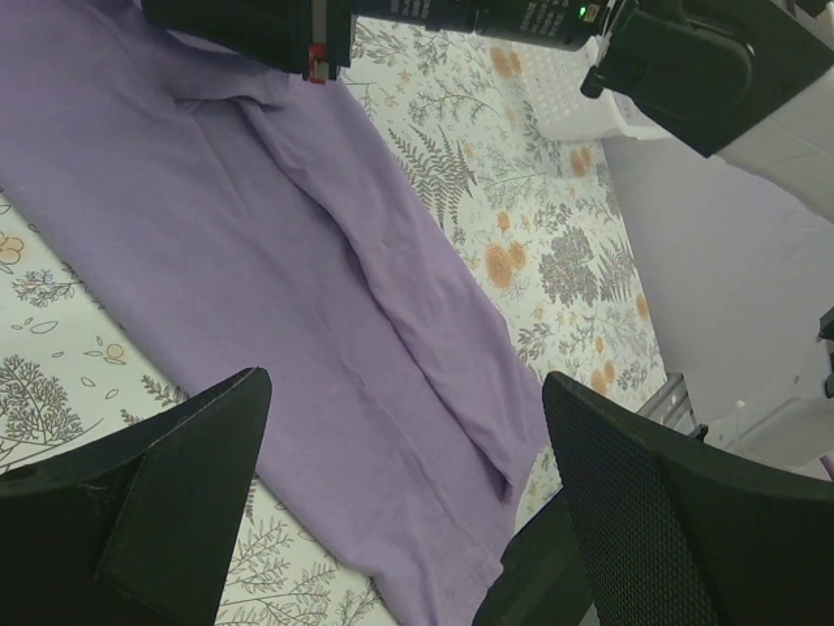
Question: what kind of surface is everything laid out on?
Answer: a pale surface with a botanical print

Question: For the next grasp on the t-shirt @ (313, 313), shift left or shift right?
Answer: left

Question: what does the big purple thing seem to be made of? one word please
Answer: fabric

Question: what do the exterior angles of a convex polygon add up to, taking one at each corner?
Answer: they always add up to 360 degrees.

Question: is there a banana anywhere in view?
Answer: no, there's no banana in view.

